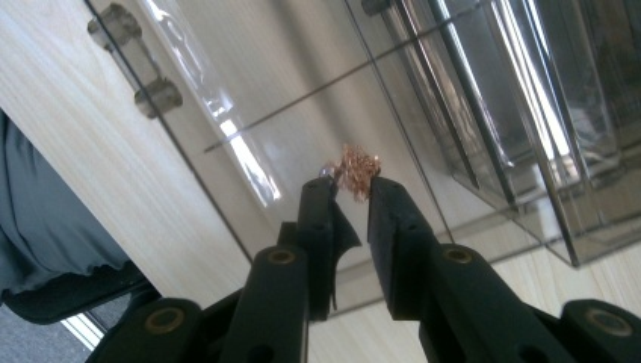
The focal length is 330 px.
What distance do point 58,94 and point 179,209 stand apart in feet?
0.314

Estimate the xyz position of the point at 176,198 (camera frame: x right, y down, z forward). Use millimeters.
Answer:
(-92, 11, 210)

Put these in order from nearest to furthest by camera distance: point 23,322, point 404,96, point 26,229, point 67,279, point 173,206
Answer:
point 404,96, point 173,206, point 26,229, point 67,279, point 23,322

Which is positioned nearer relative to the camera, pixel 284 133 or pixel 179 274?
pixel 284 133

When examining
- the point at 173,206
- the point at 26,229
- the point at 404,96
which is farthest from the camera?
the point at 26,229

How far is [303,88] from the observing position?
0.617 ft

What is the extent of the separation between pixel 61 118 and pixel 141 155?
51 mm

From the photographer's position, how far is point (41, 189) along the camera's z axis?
0.252 meters

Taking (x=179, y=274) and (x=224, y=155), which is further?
(x=179, y=274)

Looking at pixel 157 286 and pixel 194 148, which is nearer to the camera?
pixel 194 148

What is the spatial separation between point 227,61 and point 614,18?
0.206m

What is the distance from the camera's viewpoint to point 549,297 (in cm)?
22.3

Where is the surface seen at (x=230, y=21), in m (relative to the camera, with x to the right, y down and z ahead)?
(-0.049, -0.087, 0.178)

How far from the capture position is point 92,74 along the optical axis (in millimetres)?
188

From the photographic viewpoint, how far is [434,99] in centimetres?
18.8

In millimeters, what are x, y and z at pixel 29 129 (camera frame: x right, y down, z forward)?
(-176, -32, 198)

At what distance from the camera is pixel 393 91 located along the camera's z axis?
7.36 inches

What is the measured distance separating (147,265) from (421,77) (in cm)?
21.4

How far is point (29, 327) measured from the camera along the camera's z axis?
1056 millimetres

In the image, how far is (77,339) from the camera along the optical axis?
41.54 inches

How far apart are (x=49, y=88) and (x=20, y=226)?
15.1cm

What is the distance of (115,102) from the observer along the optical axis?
0.193 meters
